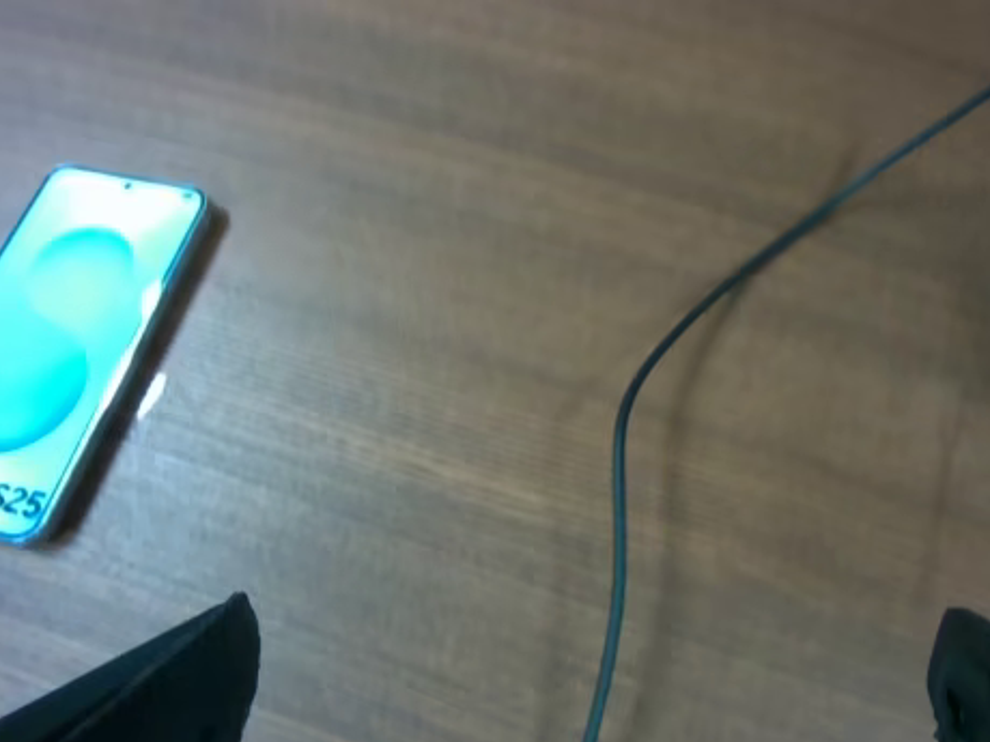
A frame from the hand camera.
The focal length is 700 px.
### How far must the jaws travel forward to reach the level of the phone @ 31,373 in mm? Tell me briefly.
Roughly 151mm ahead of the tips.

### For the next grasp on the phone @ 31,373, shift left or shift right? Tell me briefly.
Left.

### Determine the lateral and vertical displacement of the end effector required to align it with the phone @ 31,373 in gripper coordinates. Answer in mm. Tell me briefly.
Move 201mm left and 27mm down.

